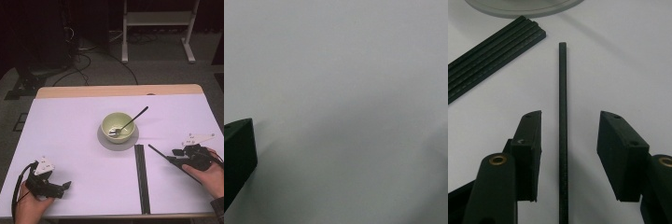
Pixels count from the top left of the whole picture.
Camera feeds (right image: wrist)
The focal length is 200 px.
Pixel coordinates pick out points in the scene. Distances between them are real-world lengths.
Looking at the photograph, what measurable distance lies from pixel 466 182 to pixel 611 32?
167mm

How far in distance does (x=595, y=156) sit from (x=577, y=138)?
1.7cm

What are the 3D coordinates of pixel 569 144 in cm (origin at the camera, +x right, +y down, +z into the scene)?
(0.6, 2.1, 13.5)

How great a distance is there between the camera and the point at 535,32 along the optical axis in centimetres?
17.6

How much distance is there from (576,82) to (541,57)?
0.038m

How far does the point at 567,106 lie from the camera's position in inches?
5.83

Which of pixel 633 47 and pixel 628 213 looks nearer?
pixel 628 213

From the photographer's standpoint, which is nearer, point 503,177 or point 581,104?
point 503,177

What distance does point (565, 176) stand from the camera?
12.4 centimetres

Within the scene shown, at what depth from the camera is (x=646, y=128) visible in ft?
0.460

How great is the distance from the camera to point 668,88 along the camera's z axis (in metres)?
0.155

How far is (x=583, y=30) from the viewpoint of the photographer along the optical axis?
184 mm

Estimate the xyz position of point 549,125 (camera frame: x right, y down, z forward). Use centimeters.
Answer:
(-0.8, 0.9, 14.1)

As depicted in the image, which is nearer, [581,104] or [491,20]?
[581,104]

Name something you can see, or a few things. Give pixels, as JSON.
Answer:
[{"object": "grey plate", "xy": [524, 7]}]

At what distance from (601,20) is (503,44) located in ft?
0.306

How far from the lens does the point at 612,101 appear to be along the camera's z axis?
0.492ft

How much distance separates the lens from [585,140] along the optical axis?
0.448 feet
